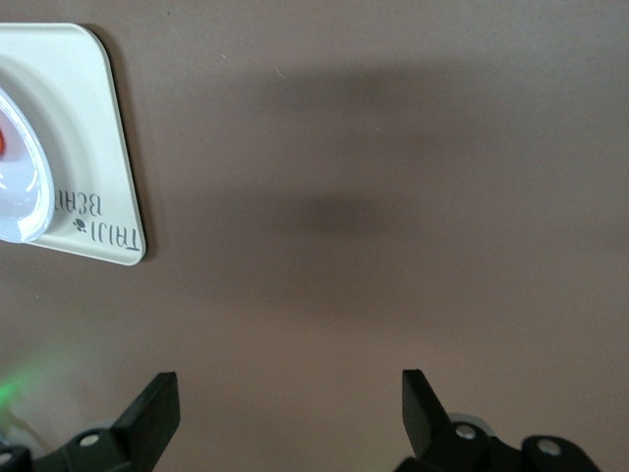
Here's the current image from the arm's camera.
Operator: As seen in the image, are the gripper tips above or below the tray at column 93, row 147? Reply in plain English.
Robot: In the image, the gripper tips are below the tray at column 93, row 147.
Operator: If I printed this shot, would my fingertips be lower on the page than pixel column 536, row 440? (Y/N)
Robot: N.
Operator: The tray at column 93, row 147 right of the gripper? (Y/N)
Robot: N.
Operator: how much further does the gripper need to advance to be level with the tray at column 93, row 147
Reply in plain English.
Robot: 279 mm in the pointing direction.
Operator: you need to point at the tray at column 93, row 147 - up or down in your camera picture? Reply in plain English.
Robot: In the picture, up.
